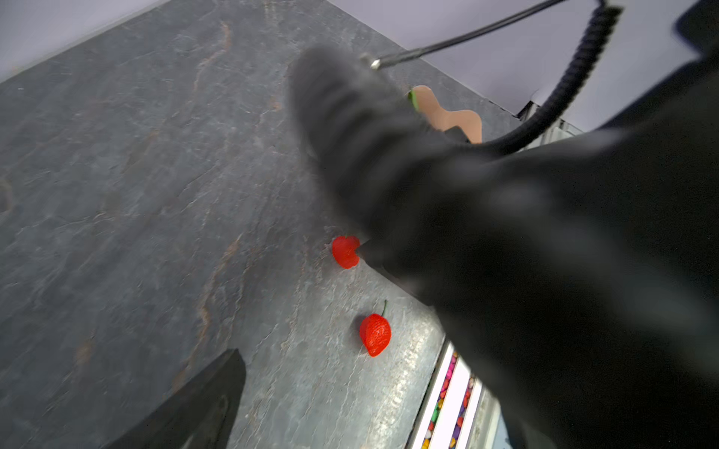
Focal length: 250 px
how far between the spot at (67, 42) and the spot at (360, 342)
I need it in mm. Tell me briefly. Approximately 624 mm.
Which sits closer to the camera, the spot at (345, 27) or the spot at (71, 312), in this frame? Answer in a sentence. That's the spot at (71, 312).
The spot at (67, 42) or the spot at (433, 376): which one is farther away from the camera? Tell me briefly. The spot at (67, 42).
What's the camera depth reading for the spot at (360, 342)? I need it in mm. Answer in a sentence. The depth is 314 mm.
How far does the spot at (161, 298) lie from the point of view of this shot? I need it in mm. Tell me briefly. Estimated at 293 mm.
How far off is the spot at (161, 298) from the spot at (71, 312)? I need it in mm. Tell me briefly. approx 84 mm
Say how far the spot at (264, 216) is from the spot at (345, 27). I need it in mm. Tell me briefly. ~441 mm
